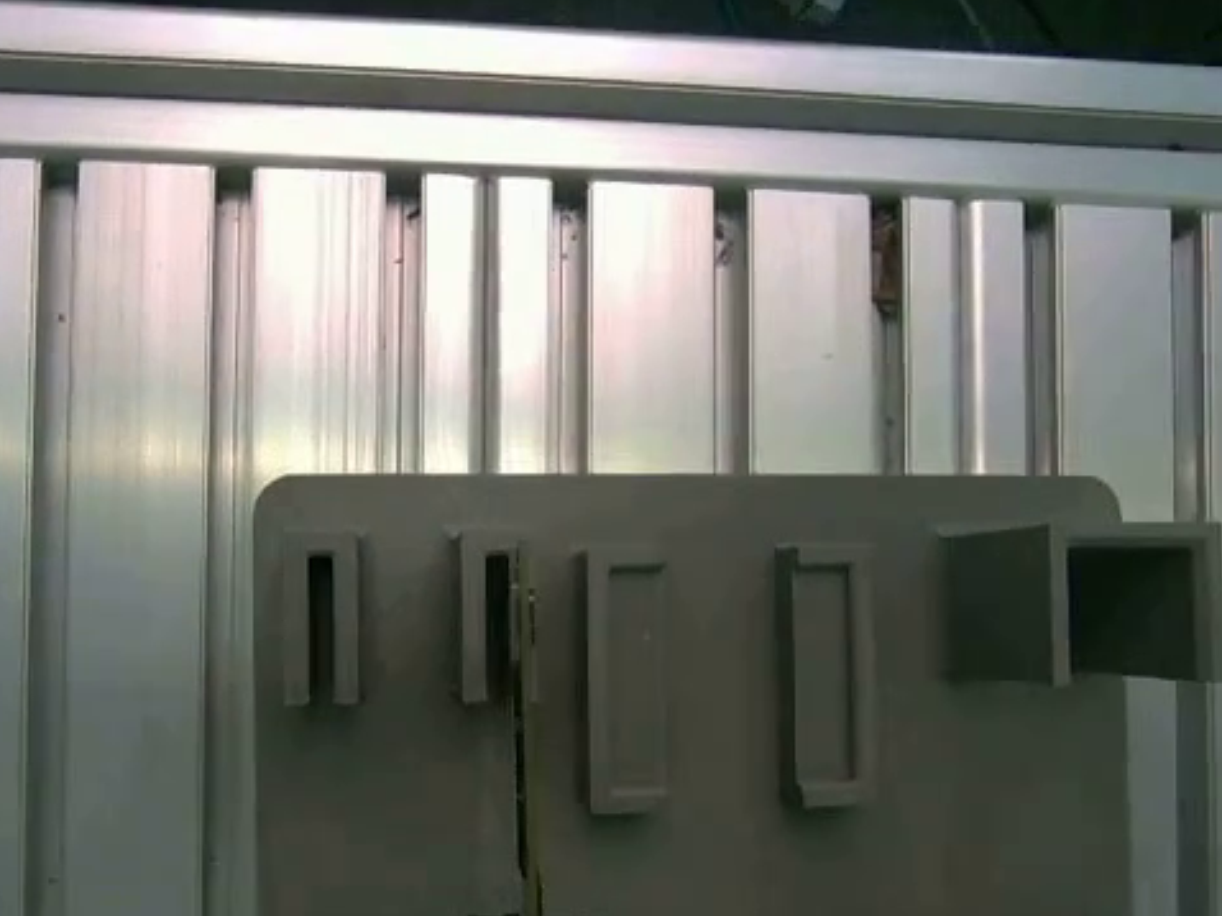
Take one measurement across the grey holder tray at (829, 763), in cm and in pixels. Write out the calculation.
Real size ≈ 20.5 cm
Opposite edges: (260, 809), (1126, 815)
Size in the image = √((1126 - 260)² + (815 - 809)²) = 866 px
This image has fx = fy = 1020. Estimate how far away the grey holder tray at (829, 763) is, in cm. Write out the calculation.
Depth = focal length × real size / size in the image = 1020 × 20.5 / 866 = 24.1 cm
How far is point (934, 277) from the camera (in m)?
0.250
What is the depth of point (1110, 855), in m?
0.240
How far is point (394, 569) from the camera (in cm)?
22.8
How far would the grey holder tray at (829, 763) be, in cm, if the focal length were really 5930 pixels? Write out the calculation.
Depth = focal length × real size / size in the image = 5930 × 20.5 / 866 = 140.4 cm
